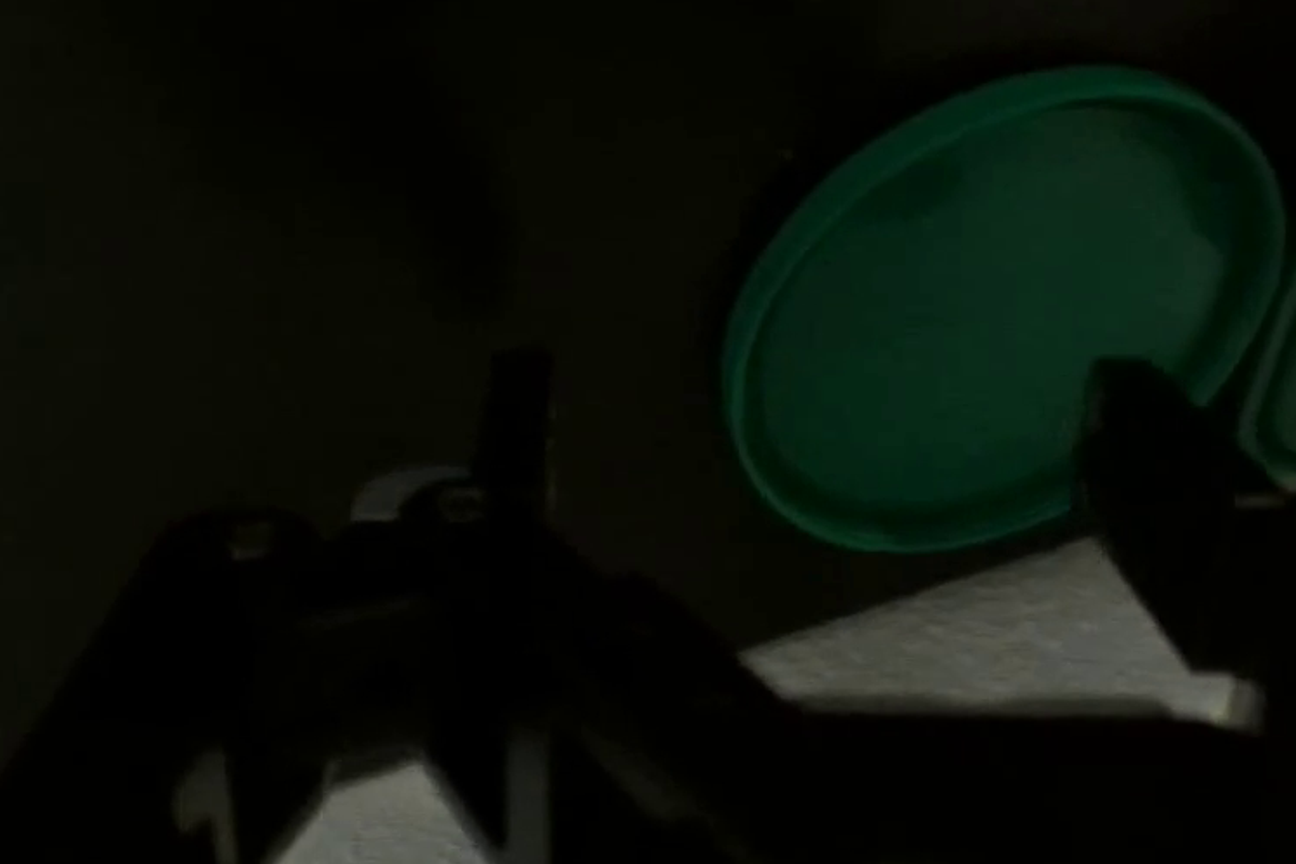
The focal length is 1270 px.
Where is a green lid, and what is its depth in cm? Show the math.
Location: (1038, 238)
Endpoints: (760, 491), (1229, 120)
Size in pixels = sqrt((1229 - 760)^2 + (491 - 120)^2) = 598 px
Real size ≈ 8.3 cm
Depth = focal length * real size / size in pixels = 1270 * 8.3 / 598 = 17.6 cm
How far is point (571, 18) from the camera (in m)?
0.145
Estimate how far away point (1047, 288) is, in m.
0.185
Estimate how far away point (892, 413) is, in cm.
19.4
